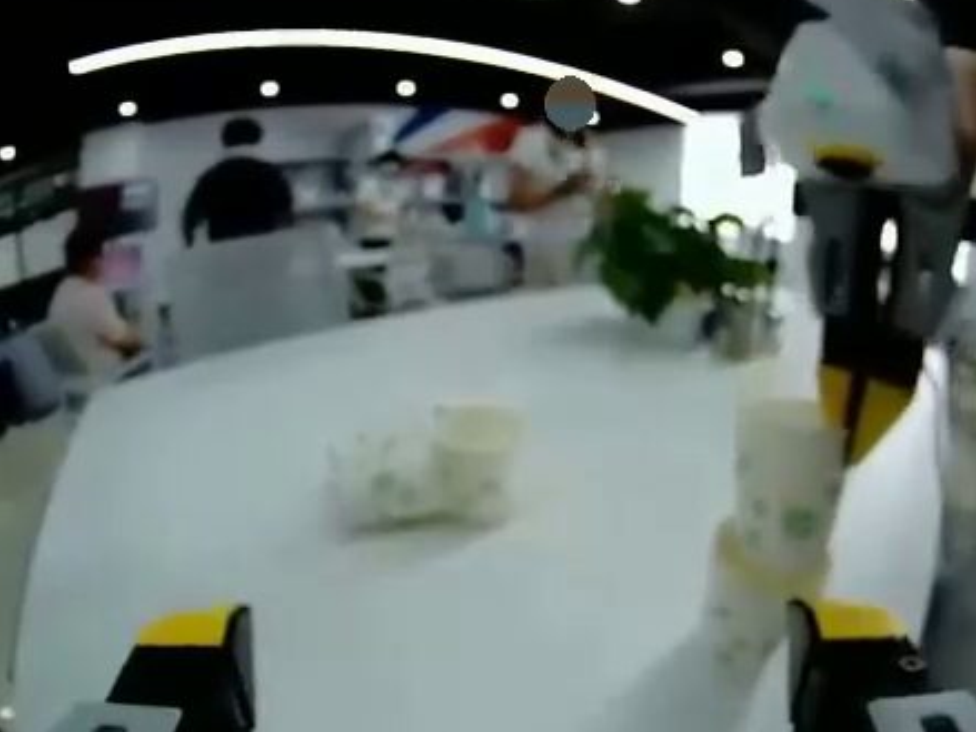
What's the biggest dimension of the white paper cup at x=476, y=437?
3.9 inches

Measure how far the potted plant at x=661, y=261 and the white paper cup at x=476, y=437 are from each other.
22.1 inches

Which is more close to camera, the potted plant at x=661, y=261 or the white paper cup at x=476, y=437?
the white paper cup

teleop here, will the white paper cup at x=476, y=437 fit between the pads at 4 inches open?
yes

